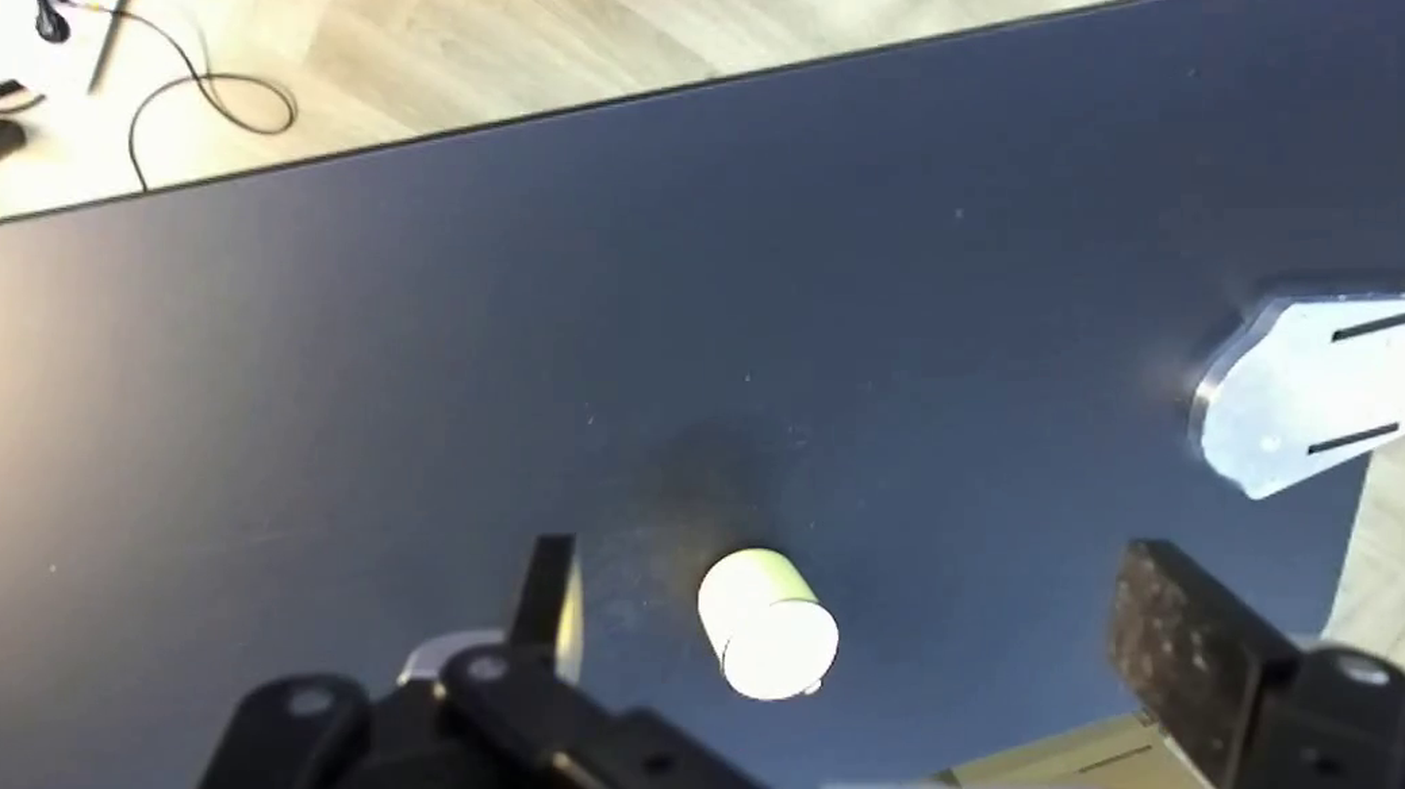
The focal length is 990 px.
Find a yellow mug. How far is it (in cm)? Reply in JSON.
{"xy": [764, 624], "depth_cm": 73.2}
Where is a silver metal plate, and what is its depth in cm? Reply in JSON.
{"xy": [1324, 389], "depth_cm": 87.3}
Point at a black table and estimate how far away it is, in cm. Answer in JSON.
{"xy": [337, 377], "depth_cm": 65.8}
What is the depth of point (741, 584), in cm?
76.3
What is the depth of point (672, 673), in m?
0.853
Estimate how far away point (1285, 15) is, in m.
0.714
